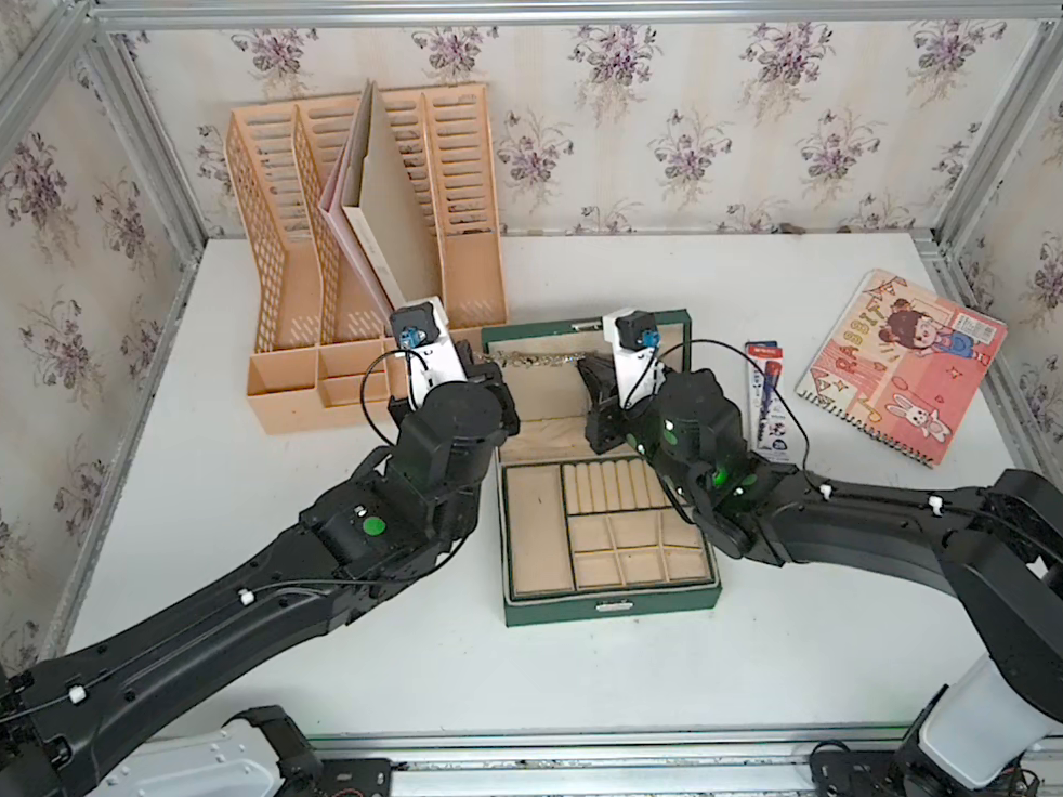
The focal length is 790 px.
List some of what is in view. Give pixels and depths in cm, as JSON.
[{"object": "aluminium front rail", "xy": [514, 795], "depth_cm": 76.2}]
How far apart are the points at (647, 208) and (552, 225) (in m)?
0.15
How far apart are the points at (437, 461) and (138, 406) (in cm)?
72.9
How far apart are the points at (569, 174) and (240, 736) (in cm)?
82.8
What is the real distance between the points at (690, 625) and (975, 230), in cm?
78.6
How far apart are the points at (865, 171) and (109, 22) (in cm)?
105.4
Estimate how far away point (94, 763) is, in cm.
41.5
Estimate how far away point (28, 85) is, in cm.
82.6
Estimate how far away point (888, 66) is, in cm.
106.8
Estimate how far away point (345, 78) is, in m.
1.05
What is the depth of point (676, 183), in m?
1.21
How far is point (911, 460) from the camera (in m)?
0.98
